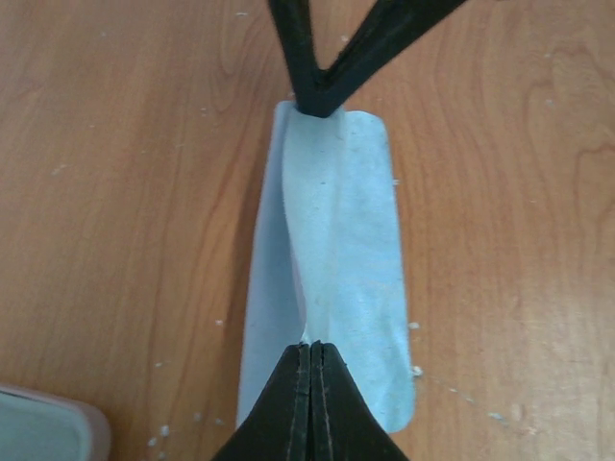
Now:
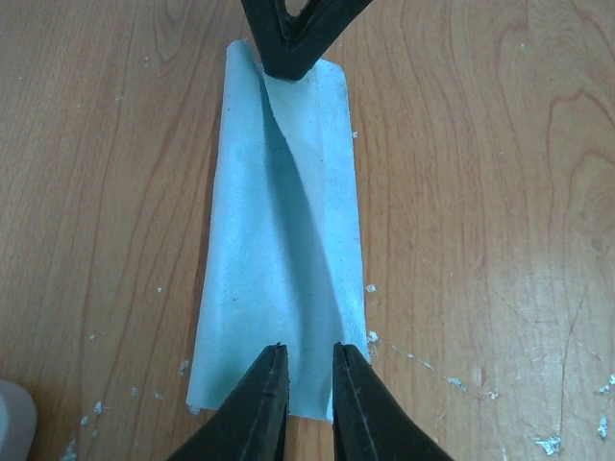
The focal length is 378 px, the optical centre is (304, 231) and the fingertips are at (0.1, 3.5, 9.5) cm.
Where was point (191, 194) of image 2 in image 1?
[247, 234]
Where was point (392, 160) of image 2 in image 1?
[430, 207]
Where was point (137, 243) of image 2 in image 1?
[198, 279]
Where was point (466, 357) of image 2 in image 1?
[506, 393]
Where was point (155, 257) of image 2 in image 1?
[214, 292]
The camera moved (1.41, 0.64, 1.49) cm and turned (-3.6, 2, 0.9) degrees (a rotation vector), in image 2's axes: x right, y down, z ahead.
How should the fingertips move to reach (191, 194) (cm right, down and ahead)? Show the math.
Same point in image 1: (247, 234)
Lens distortion: small
With the camera's turn undone = (247, 234) rotated by (3.6, -2, -0.9) degrees = (233, 211)
Disparity in x = 233 - 191 = 42 px
Pixels from centre = 233 - 304 = -71 px
Depth = (focal length * move right - pixels from centre * move ahead) / disparity = (378 * 1.41 - (-71) * 1.49) / 42 = (532.98 - (-105.79)) / 42 = 638.77 / 42 = 15.2 cm
Right of the camera = (x - centre x) * depth / focal length = (191 - 304) * 15.2 / 378 = -4.5 cm
Down from the camera = (y - centre y) * depth / focal length = (194 - 231) * 15.2 / 378 = -1.5 cm
From the fingertips = (right, down, depth) - fingertips = (-4.5, -1.5, 15.2) - (0.1, 3.5, 9.5) = (-4.6, -5.0, 5.7) cm
Would closing now pinch that exact spot? no
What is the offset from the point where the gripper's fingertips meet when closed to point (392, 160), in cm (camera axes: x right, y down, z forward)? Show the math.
Same point in image 1: (430, 207)
Lens distortion: small
With the camera's turn undone = (430, 207) rotated by (3.6, -2, -0.9) degrees = (416, 182)
Disparity in x = 416 - 392 = 24 px
Pixels from centre = 416 - 304 = 112 px
Depth = (focal length * move right - pixels from centre * move ahead) / disparity = (378 * 1.41 - 112 * 1.49) / 24 = (532.98 - 166.88) / 24 = 366.1 / 24 = 15.3 cm
Right of the camera = (x - centre x) * depth / focal length = (392 - 304) * 15.3 / 378 = 3.6 cm
Down from the camera = (y - centre y) * depth / focal length = (160 - 231) * 15.3 / 378 = -2.9 cm
From the fingertips = (right, down, depth) - fingertips = (3.6, -2.9, 15.3) - (0.1, 3.5, 9.5) = (3.5, -6.4, 5.8) cm
Would closing now pinch that exact spot? no
